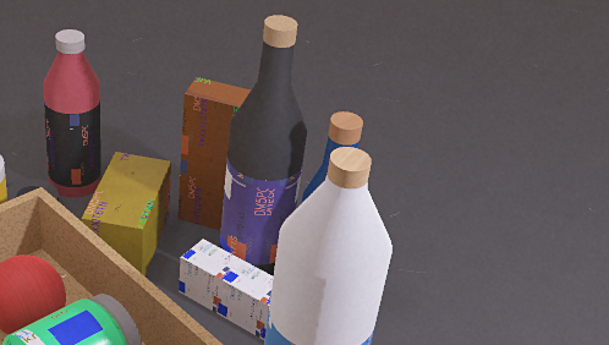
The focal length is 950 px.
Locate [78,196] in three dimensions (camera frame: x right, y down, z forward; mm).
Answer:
(-262, 28, 1097)

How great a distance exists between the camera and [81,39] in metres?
1.002

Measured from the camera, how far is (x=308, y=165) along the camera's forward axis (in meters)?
1.203

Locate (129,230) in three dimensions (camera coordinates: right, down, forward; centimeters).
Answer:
(-17.7, 5.9, 95.3)

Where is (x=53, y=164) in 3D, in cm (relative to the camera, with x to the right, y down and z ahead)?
(-28.7, -0.9, 107.6)

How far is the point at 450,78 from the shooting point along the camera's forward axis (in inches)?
56.11

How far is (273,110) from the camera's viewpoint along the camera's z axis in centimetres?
88.8

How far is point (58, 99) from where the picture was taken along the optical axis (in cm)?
101.8

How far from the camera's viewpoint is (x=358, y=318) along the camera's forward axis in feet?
2.383

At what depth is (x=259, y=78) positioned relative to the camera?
34.85 inches

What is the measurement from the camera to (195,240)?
3.484 feet

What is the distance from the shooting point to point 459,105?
4.480 ft
